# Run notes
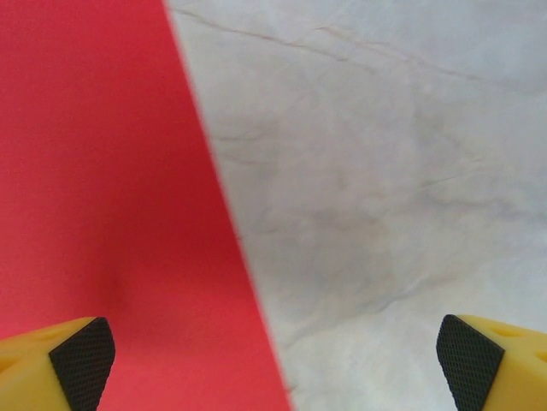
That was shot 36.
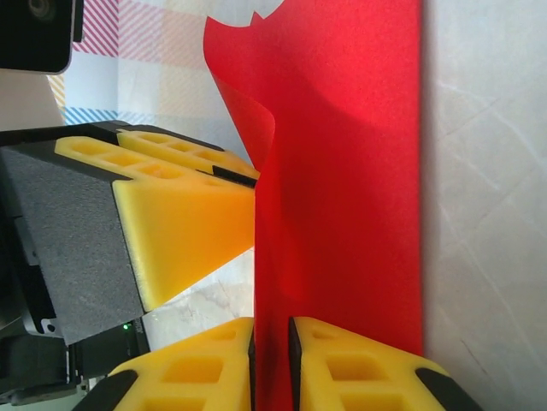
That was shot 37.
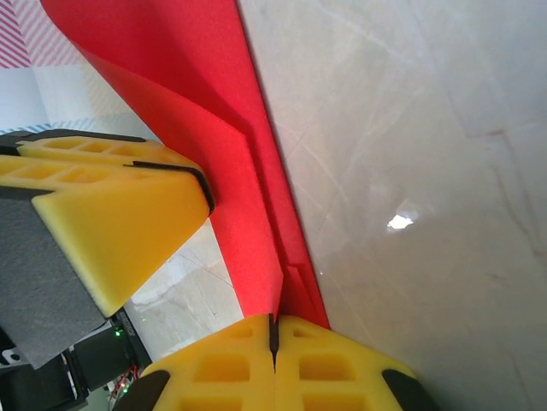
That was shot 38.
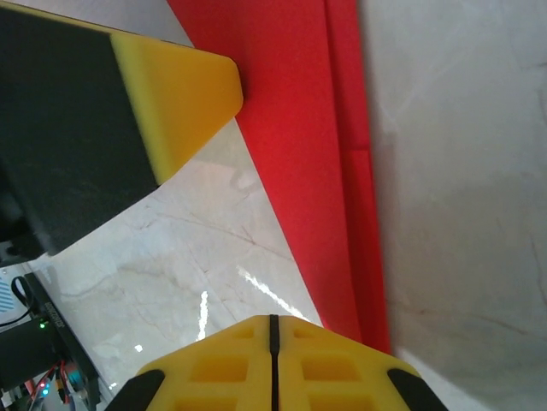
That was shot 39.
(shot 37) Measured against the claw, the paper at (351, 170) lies right.
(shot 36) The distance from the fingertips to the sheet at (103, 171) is 7 centimeters.
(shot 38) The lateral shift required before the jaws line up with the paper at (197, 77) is 2 centimeters to the left.
